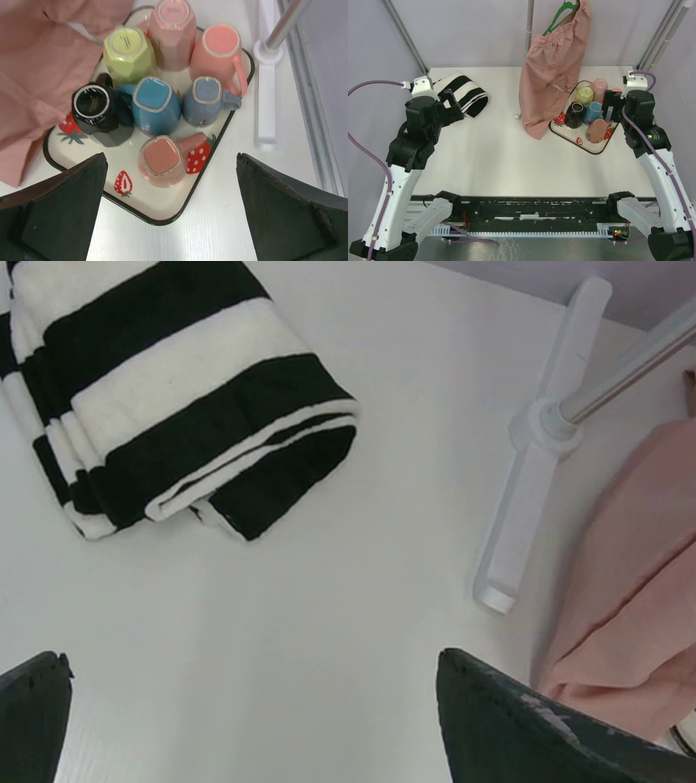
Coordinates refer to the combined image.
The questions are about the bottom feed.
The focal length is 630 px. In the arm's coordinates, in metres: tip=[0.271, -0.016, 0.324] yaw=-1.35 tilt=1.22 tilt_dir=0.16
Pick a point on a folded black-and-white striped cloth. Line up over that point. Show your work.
Folded black-and-white striped cloth: pixel (171, 377)
Where the gripper would land: (185, 756)
Offset right in the picture ≈ -0.021 m
Offset up in the picture ≈ 0.267 m
Picture right, in the arm's axes = (cos(yaw), sin(yaw)) = (cos(-1.35), sin(-1.35)) = (0.219, -0.976)
Picture up, in the arm's axes = (-sin(yaw), cos(yaw)) = (0.976, 0.219)
Move = offset right × picture right + offset up × picture up = -0.021 × (0.219, -0.976) + 0.267 × (0.976, 0.219) = (0.256, 0.079) m
Goal = tip + move = (0.271, -0.016) + (0.256, 0.079) = (0.527, 0.063) m
Length of the move = √(0.256² + 0.079²) = 0.268 m
Lined up before the move (within 0.02 m)? 0.268 ≥ 0.02, so no
